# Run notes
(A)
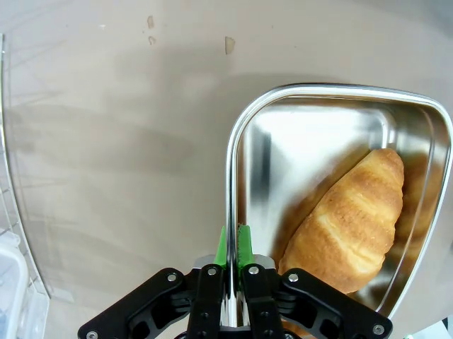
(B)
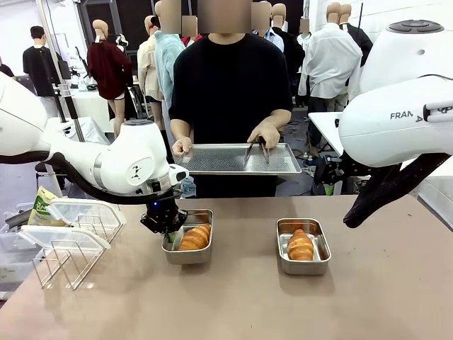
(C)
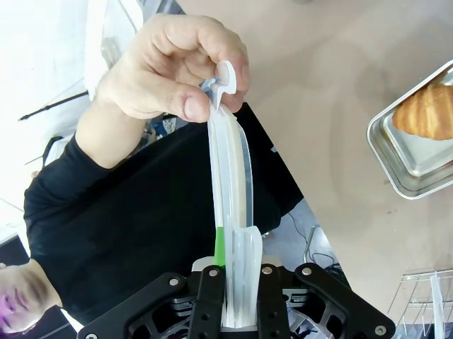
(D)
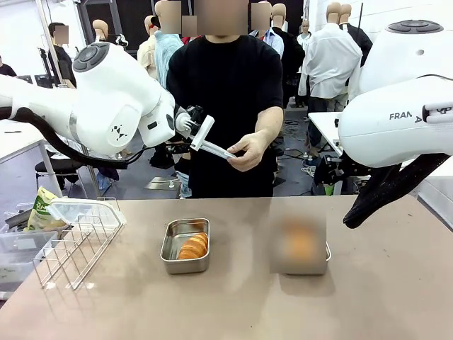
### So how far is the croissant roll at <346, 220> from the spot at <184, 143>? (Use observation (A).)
12.3 centimetres

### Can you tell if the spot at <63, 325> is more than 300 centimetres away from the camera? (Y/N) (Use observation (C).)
Y

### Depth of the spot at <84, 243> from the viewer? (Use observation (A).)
20.8 centimetres

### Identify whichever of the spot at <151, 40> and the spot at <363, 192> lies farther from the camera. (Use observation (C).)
The spot at <363, 192>

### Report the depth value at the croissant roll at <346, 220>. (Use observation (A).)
14.8 centimetres

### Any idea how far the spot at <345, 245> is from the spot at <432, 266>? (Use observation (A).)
22.8 centimetres

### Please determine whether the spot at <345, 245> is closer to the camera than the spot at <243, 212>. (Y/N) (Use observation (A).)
Y

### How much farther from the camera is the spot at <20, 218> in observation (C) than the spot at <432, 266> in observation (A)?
339.9 centimetres

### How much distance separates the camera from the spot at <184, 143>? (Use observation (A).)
18.3 centimetres

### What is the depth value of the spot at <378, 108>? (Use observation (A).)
16.3 centimetres

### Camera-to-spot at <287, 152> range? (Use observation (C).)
50.4 centimetres

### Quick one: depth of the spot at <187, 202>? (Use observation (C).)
52.1 centimetres

